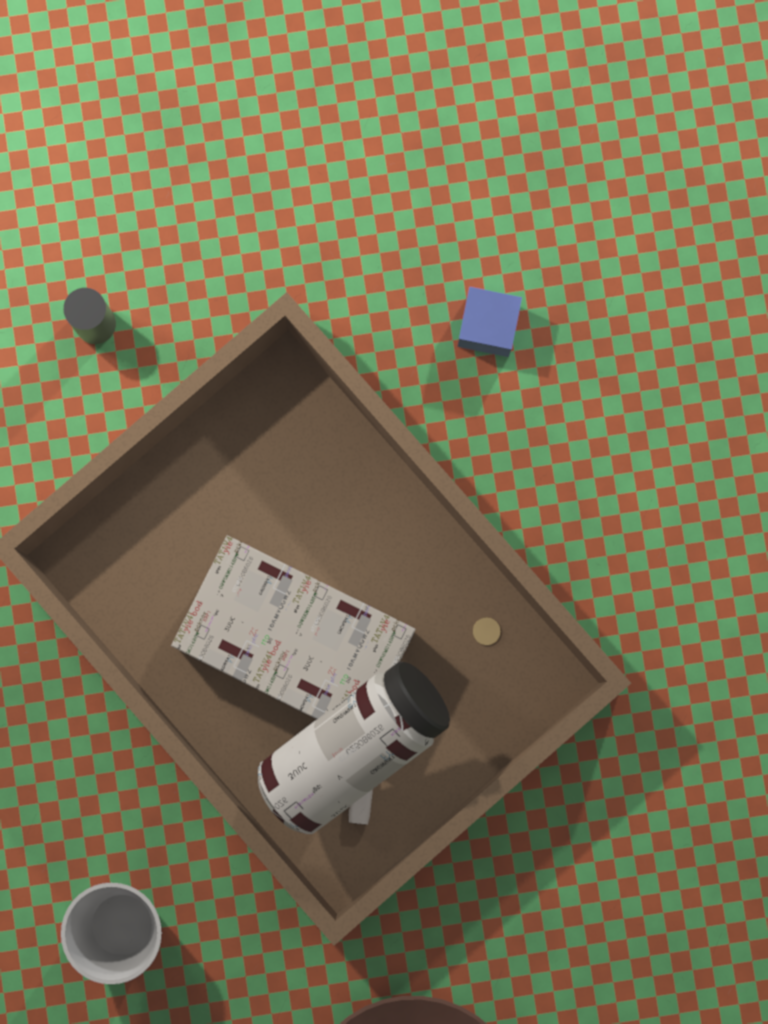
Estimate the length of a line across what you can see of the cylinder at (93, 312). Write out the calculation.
Actual size ≈ 3.2 cm
Edges: (72, 327), (106, 304)
Apparent size = √((106 - 72)² + (327 - 304)²) = 41 px
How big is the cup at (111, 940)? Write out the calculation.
Actual size ≈ 7.5 cm
Edges: (111, 883), (111, 983)
Apparent size = 983 - 883 = 100 px
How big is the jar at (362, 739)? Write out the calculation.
Actual size ≈ 15.3 cm
Edges: (270, 809), (434, 686)
Apparent size = √((434 - 270)² + (809 - 686)²) = 205 px
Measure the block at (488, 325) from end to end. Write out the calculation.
Actual size ≈ 4.7 cm
Edges: (483, 351), (495, 292)
Apparent size = √((495 - 483)² + (351 - 292)²) = 60 px
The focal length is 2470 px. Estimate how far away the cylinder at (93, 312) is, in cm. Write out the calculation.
Distance from the camera = focal length · actual size / apparent size = 2470 · 3.2 / 41 = 192.8 cm
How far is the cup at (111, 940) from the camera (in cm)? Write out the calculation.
Distance from the camera = focal length · actual size / apparent size = 2470 · 7.5 / 100 = 185.2 cm
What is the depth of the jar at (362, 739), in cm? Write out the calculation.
Distance from the camera = focal length · actual size / apparent size = 2470 · 15.3 / 205 = 184.3 cm
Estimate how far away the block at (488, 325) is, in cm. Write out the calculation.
Distance from the camera = focal length · actual size / apparent size = 2470 · 4.7 / 60 = 193.5 cm
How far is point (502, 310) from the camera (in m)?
1.936
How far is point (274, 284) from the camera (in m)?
1.980
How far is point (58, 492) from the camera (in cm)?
189.0
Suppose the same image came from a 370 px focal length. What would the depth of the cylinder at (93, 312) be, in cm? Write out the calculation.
Distance from the camera = focal length · actual size / apparent size = 370 · 3.2 / 41 = 28.9 cm
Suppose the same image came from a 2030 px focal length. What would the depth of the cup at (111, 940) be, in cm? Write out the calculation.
Distance from the camera = focal length · actual size / apparent size = 2030 · 7.5 / 100 = 152.2 cm
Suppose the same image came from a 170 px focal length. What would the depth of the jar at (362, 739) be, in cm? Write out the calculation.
Distance from the camera = focal length · actual size / apparent size = 170 · 15.3 / 205 = 12.7 cm
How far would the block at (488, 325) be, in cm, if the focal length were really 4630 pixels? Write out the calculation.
Distance from the camera = focal length · actual size / apparent size = 4630 · 4.7 / 60 = 362.7 cm
